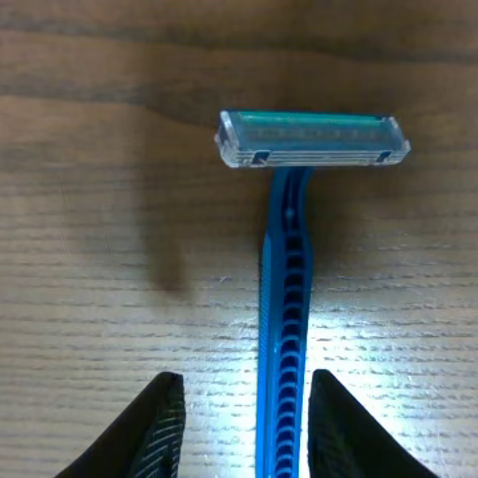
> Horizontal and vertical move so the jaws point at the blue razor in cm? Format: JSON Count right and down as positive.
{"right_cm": 1.1, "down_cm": -5.2}
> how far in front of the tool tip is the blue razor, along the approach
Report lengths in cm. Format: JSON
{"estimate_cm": 1.4}
